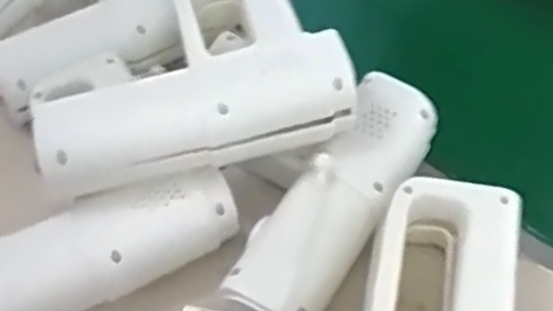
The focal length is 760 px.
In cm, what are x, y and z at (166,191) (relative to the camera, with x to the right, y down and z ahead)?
(-7.3, 2.4, 49.8)

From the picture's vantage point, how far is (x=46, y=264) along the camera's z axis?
475mm

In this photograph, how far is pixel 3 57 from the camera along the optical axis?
593 mm

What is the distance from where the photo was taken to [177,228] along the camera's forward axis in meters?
0.504

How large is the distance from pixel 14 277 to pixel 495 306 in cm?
29.7

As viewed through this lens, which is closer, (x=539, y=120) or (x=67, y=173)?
(x=67, y=173)

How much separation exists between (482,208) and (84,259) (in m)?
0.258

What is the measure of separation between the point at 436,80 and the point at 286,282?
1.856 ft

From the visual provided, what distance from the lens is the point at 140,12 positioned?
64.1 centimetres

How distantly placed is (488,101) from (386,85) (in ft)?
1.429

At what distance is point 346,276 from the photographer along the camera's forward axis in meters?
0.517

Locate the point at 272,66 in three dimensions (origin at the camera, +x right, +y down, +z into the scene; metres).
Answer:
(-0.003, -0.060, 0.515)

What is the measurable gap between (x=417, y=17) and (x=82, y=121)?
60.0 centimetres

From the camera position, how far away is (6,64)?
1.938 ft

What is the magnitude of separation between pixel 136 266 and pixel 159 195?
50mm

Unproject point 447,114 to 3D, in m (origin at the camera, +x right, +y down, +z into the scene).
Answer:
(0.216, -0.052, 0.979)

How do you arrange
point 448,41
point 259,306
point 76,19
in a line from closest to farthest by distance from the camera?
point 259,306
point 76,19
point 448,41

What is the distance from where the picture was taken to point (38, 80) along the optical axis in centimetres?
58.4

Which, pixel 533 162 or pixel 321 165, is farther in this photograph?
pixel 533 162

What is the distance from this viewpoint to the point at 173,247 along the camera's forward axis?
507 millimetres

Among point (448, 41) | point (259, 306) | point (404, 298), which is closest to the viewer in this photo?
point (259, 306)

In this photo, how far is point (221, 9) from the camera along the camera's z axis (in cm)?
62.4
